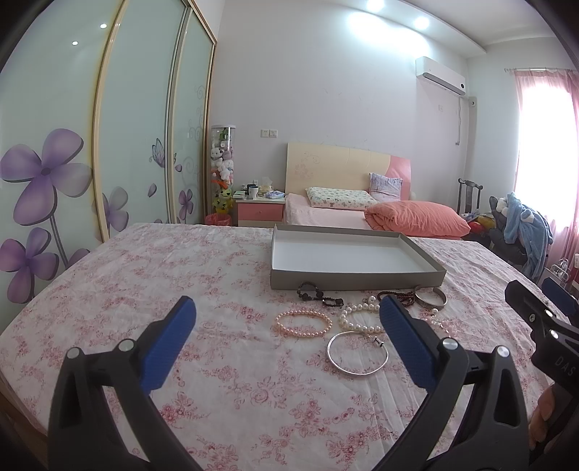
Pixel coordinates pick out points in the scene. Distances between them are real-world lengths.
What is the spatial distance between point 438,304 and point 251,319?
0.29 m

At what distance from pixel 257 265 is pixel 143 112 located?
1.25 meters

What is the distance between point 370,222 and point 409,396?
1.60 meters

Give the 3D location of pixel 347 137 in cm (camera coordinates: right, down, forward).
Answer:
(64.7, -109.6, 222.9)

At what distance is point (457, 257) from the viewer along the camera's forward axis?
1.583ft

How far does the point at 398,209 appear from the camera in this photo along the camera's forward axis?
1337 mm

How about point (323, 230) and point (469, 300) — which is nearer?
point (469, 300)

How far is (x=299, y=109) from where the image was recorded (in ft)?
6.87

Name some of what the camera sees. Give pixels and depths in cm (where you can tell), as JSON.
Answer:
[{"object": "white pearl bracelet", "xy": [356, 319]}, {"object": "floral bedsheet", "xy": [181, 271], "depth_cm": 35.2}, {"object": "shallow grey tray", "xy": [356, 280], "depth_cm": 33.0}, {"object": "silver bangle", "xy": [356, 353]}, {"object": "pink pearl bracelet", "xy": [303, 324]}]

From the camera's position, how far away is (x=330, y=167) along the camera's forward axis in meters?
2.27

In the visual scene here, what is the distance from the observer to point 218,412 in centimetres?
14.3

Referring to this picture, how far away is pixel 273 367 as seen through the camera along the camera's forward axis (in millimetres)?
202

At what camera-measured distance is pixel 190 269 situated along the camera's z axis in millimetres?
364

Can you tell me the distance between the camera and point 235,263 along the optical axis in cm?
39.7

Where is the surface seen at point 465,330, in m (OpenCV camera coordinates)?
(0.268, 0.143, 0.235)

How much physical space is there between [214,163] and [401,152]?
7.007 feet

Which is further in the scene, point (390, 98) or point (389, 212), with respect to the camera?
point (390, 98)

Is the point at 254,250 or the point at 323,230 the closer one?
the point at 254,250
